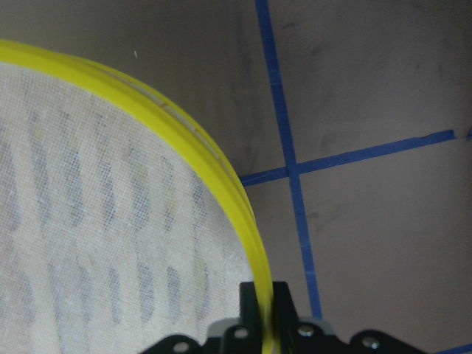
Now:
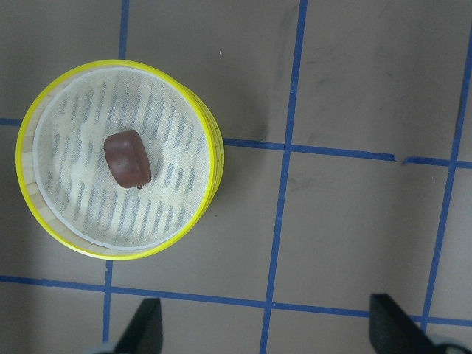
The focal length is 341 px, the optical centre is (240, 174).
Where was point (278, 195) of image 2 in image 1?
[299, 243]
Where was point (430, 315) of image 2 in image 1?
out of view
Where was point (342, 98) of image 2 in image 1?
[355, 68]
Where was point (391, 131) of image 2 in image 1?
[441, 96]
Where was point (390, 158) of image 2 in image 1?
[448, 136]
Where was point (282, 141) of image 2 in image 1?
[282, 164]
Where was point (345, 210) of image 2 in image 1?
[401, 231]
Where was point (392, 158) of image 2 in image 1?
[451, 136]
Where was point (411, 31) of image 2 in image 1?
out of view
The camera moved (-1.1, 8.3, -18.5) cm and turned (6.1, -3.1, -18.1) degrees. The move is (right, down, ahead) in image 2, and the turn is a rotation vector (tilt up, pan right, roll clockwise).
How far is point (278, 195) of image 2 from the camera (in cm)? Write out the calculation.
In image 1: (299, 243)
Lens distortion: small
Without the rotation = (299, 243) rotated by (-6.1, 3.1, 18.1) degrees = (289, 301)
Parallax in y = 301 − 195 = 106 px
Pixels from centre = 301 − 174 = 127 px
Depth = (focal length × move down − pixels from centre × move ahead) ÷ parallax = (341 × 8.3 − 127 × (-18.5)) ÷ 106 = (2830.3 − (-2349.5)) ÷ 106 = 5179.8 ÷ 106 = 48.9 cm
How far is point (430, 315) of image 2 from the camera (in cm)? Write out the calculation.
In image 1: out of view, so can't triangulate
Estimated depth ≈ 50.9 cm
